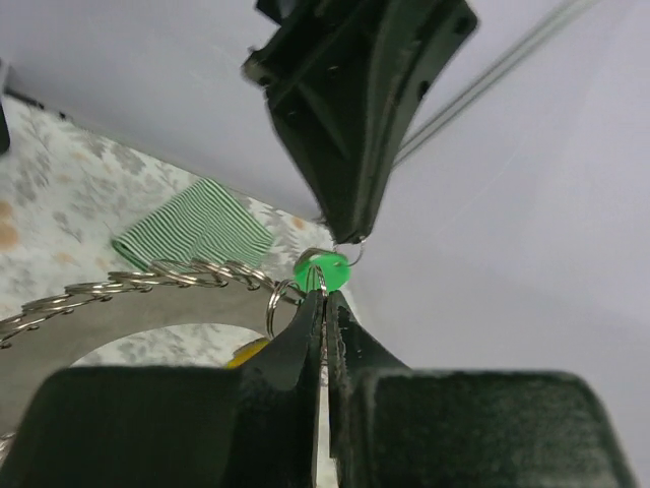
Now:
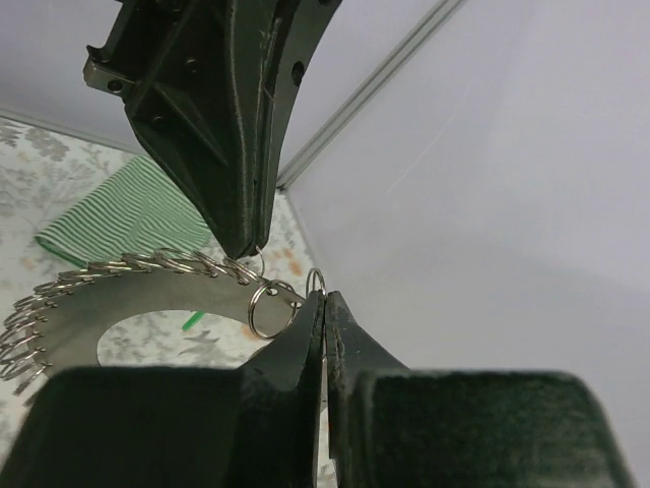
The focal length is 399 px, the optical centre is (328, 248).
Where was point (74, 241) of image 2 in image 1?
[144, 248]
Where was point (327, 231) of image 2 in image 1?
[370, 268]
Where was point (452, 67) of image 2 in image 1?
[507, 120]
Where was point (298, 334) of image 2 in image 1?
on the gripper
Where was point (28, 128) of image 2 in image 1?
[113, 143]
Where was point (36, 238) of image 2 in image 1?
[111, 241]
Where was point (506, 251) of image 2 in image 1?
[558, 300]
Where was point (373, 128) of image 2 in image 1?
[423, 172]
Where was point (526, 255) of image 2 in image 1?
[580, 305]
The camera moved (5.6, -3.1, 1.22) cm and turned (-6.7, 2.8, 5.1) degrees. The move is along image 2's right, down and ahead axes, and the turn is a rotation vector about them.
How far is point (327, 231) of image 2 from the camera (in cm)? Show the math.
Same point in image 1: (370, 268)
Lens distortion: small
Without the rotation = (370, 268) rotated by (6.7, -2.8, -5.1) degrees = (350, 218)
Disparity in x = 350 − 327 = 23 px
Pixels from centre = 350 − 328 = 22 px
Depth = (focal length × move right − pixels from centre × move ahead) / disparity = (399 × 5.6 − 22 × 1.22) / 23 = (2234.4 − 26.84) / 23 = 2207.56 / 23 = 96.0 cm
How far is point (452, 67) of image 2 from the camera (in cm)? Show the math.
Same point in image 1: (507, 120)
Lens distortion: small
Without the rotation = (507, 120) rotated by (6.7, -2.8, -5.1) degrees = (478, 54)
Disparity in x = 478 − 452 = 26 px
Pixels from centre = 478 − 328 = 150 px
Depth = (focal length × move right − pixels from centre × move ahead) / disparity = (399 × 5.6 − 150 × 1.22) / 26 = (2234.4 − 183) / 26 = 2051.4 / 26 = 78.9 cm
